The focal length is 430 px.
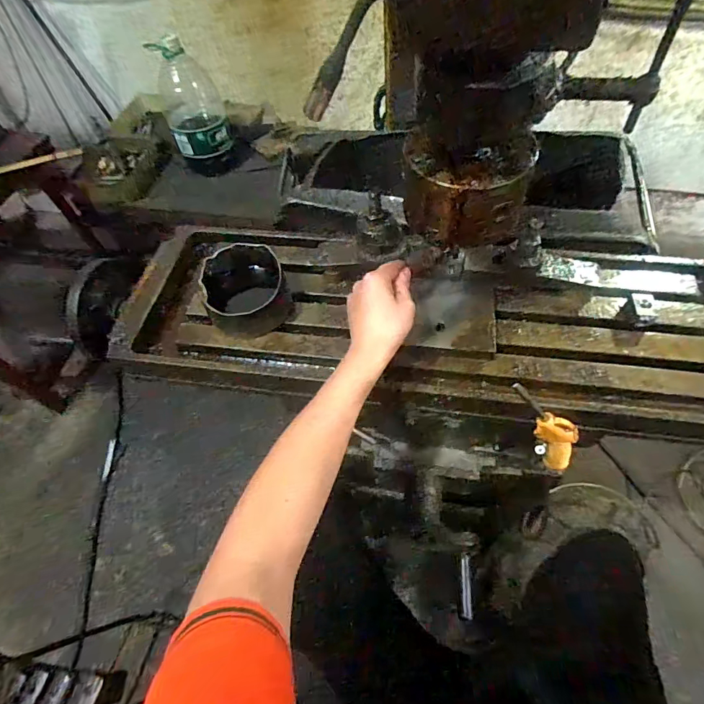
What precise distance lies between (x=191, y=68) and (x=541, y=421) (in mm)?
1358

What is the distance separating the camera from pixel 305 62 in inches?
58.89

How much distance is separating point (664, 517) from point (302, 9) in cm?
190.8

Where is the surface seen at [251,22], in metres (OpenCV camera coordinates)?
(-0.345, -1.146, 1.496)

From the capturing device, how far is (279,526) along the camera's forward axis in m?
0.319

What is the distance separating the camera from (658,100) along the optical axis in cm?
134.5

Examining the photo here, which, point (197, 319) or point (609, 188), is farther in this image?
point (609, 188)

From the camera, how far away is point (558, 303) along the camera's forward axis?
52.7 centimetres

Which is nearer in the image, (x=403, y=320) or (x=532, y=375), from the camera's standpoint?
(x=403, y=320)

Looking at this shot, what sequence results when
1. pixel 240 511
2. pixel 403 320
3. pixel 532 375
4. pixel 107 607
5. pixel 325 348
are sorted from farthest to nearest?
1. pixel 107 607
2. pixel 325 348
3. pixel 532 375
4. pixel 403 320
5. pixel 240 511

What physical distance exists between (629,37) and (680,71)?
22.0 centimetres

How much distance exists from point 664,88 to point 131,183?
1.786m

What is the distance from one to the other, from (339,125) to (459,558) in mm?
1513

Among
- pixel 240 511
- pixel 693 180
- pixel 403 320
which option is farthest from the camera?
pixel 693 180

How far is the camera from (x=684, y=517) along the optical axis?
116.9 centimetres

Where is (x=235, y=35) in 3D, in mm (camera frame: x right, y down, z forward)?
(-408, -1113, 1516)

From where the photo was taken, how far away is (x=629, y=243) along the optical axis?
1.860 ft

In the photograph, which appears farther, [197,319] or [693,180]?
[693,180]

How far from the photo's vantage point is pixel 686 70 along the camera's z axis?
127.2 cm

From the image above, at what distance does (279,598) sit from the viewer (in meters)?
0.304

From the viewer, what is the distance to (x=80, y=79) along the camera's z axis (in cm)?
171.4

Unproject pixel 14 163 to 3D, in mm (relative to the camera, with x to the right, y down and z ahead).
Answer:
(-997, -559, 1307)

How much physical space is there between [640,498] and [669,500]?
7.6cm
